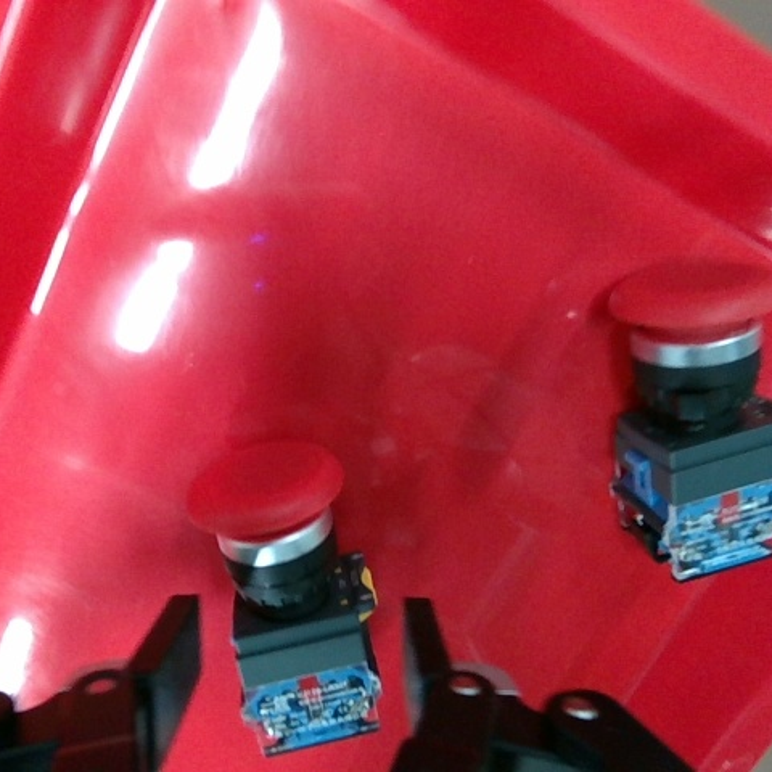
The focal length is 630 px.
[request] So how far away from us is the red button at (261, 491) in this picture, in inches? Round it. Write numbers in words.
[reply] six inches
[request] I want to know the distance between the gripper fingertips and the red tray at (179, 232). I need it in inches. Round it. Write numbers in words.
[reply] four inches
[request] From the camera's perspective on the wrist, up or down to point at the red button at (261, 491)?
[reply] up
